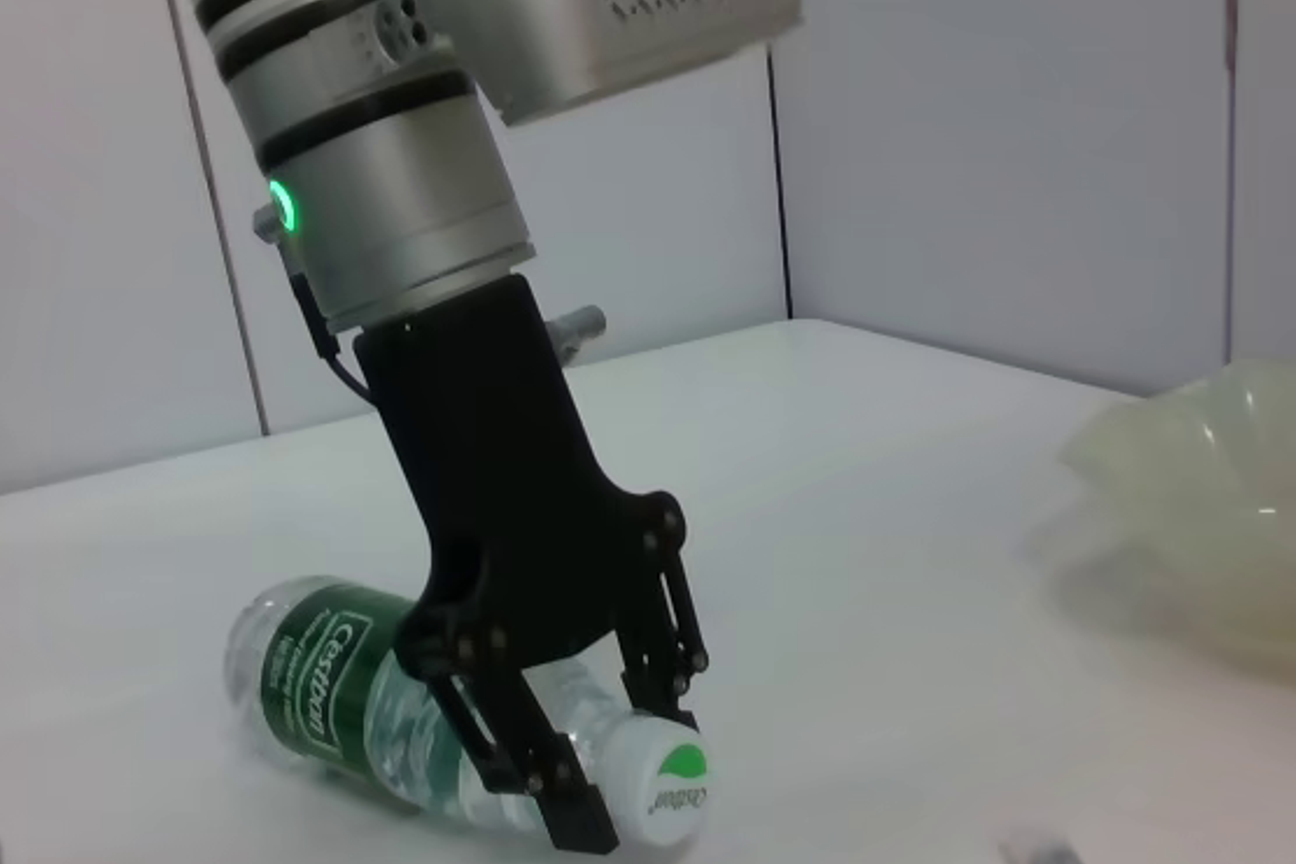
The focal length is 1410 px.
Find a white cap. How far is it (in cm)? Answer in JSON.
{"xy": [651, 767], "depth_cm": 36.1}
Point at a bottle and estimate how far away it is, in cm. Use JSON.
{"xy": [320, 685], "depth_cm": 42.3}
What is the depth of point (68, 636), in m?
0.623
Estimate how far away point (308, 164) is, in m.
0.324
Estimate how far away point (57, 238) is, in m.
0.836
